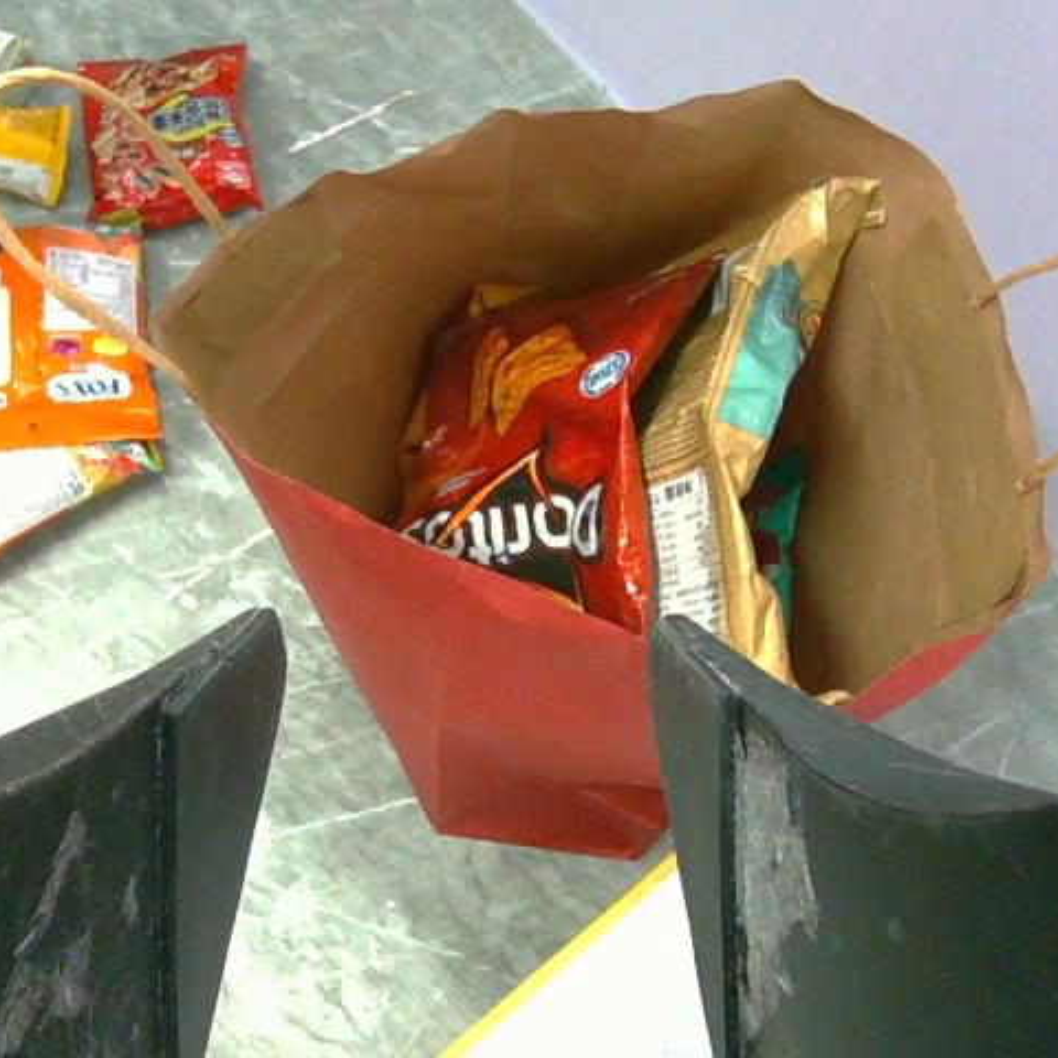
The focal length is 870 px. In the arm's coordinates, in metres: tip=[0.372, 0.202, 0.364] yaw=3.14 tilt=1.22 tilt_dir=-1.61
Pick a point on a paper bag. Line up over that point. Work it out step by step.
Paper bag: pixel (505, 695)
Where the gripper would land: (442, 735)
Offset right in the picture ≈ 0.020 m
Offset up in the picture ≈ 0.010 m
Picture right, in the arm's axes = (cos(yaw), sin(yaw)) = (cos(3.14), sin(3.14)) = (-1.000, 0.002)
Picture up, in the arm's axes = (-sin(yaw), cos(yaw)) = (-0.002, -1.000)
Move = offset right * picture right + offset up * picture up = 0.020 * (-1.000, 0.002) + 0.010 * (-0.002, -1.000) = (-0.020, -0.010) m
Goal = tip + move = (0.372, 0.202) + (-0.020, -0.010) = (0.352, 0.192) m
Length of the move = sqrt((-0.020)^2 + (-0.010)^2) = 0.022 m
Already lined up (within 0.02 m)? 0.022 >= 0.02, so no
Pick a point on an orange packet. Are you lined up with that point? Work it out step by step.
Orange packet: pixel (14, 373)
Where the gripper would land: (442, 735)
Offset right in the picture ≈ -0.238 m
Offset up in the picture ≈ 0.200 m
Picture right, in the arm's axes = (cos(yaw), sin(yaw)) = (cos(3.14), sin(3.14)) = (-1.000, 0.002)
Picture up, in the arm's axes = (-sin(yaw), cos(yaw)) = (-0.002, -1.000)
Move = offset right * picture right + offset up * picture up = -0.238 * (-1.000, 0.002) + 0.200 * (-0.002, -1.000) = (0.238, -0.200) m
Goal = tip + move = (0.372, 0.202) + (0.238, -0.200) = (0.610, 0.002) m
Length of the move = sqrt(0.238^2 + (-0.200)^2) = 0.311 m
Lined up (within 0.02 m)? 0.311 >= 0.02, so no
